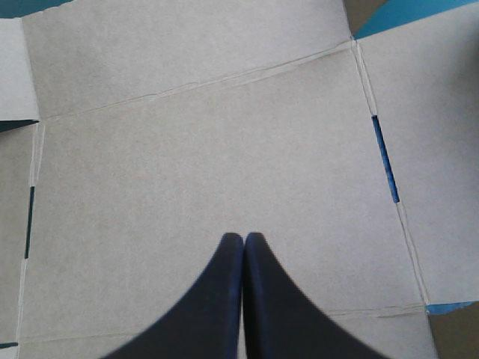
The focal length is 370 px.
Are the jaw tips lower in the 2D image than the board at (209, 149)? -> Yes.
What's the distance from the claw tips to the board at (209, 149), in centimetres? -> Looks like 16.5 centimetres.
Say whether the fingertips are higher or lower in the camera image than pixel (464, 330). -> In the camera image, the fingertips appear higher than pixel (464, 330).
